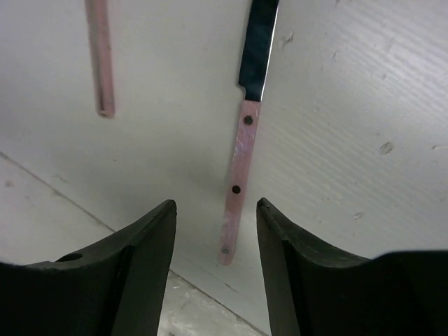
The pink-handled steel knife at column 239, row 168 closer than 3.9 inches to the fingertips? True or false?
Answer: True.
